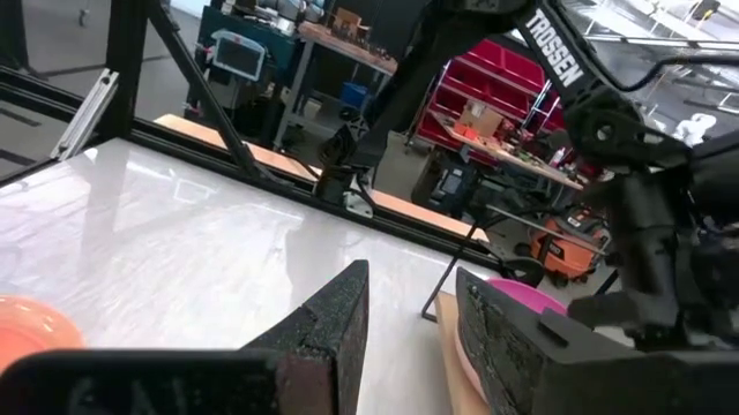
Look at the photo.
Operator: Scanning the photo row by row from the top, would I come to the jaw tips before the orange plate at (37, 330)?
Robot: Yes.
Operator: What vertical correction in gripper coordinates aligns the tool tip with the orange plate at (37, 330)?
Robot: Down: 13.6 cm.
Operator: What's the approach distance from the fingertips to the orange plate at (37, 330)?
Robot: About 14.4 cm.
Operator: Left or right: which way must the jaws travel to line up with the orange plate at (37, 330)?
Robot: Left.
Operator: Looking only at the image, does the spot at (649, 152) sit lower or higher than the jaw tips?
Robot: Higher.
